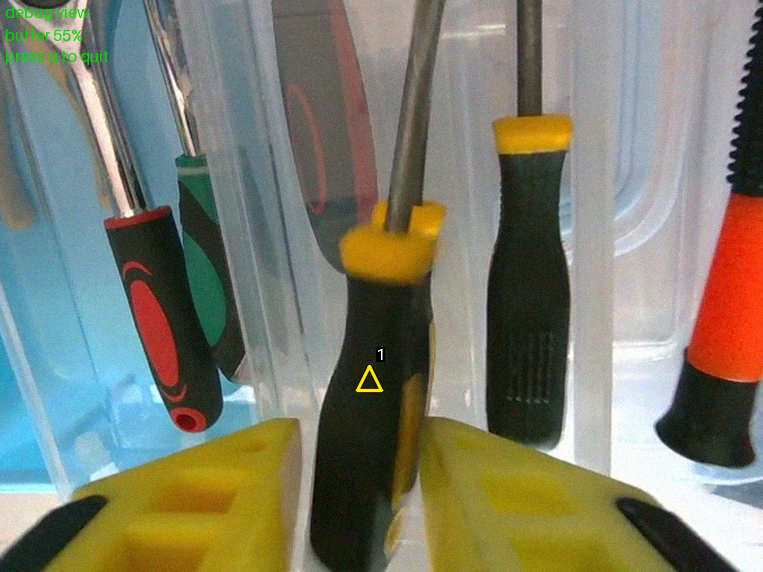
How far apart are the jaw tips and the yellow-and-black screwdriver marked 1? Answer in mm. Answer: 20
